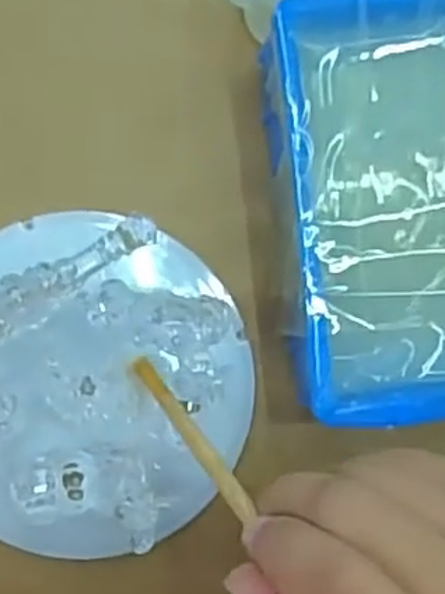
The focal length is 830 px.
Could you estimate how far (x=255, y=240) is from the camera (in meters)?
0.34

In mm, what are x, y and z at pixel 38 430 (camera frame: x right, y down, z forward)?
(-69, 50, 305)

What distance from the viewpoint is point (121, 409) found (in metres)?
0.31

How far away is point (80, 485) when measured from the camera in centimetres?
30.7

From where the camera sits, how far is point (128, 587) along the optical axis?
1.034ft

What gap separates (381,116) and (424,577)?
0.535ft

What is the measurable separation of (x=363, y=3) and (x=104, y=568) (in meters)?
0.22

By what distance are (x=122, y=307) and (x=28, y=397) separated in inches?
1.89

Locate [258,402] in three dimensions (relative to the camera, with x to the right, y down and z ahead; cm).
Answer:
(1.4, 4.3, 33.6)

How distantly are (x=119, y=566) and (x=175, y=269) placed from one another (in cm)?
11.7

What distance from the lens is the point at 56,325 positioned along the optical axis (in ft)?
0.98

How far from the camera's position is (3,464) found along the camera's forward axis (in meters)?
0.30

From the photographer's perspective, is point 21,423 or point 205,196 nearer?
point 21,423

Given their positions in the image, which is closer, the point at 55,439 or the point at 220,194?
the point at 55,439

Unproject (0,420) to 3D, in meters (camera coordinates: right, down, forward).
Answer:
(-0.083, 0.046, 0.301)

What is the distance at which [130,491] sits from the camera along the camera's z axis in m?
0.31

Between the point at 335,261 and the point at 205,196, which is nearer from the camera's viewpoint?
the point at 335,261

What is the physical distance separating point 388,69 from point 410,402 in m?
0.11

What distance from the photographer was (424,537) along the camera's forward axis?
20.0 centimetres

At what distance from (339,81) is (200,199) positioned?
0.07 metres

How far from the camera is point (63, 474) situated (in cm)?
30.6
